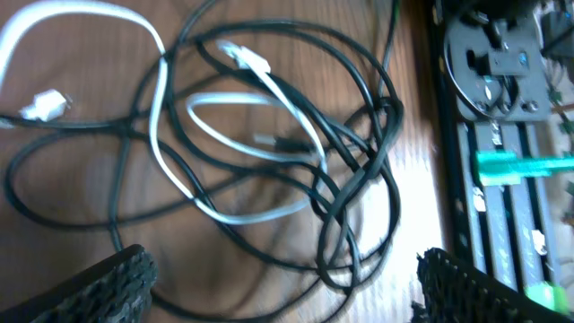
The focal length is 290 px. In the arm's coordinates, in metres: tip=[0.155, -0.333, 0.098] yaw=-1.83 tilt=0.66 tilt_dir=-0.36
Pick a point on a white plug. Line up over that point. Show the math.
White plug: at (47, 109)
Going straight down, the gripper lands at: (275, 242)
Gap right in the picture ≈ -0.141 m
Gap up in the picture ≈ 0.079 m
Picture right, in the arm's axes = (cos(yaw), sin(yaw)) = (cos(-1.83), sin(-1.83)) = (-0.256, -0.967)
Picture up, in the arm's axes = (-sin(yaw), cos(yaw)) = (0.967, -0.256)
Move = gap right · picture right + gap up · picture up = -0.141 · (-0.256, -0.967) + 0.079 · (0.967, -0.256) = (0.112, 0.116) m
Goal = tip + move = (0.155, -0.333) + (0.112, 0.116) = (0.267, -0.217) m
Length of the move = √(0.112² + 0.116²) = 0.161 m
Lined up already (within 0.02 m)? 0.161 ≥ 0.02, so no
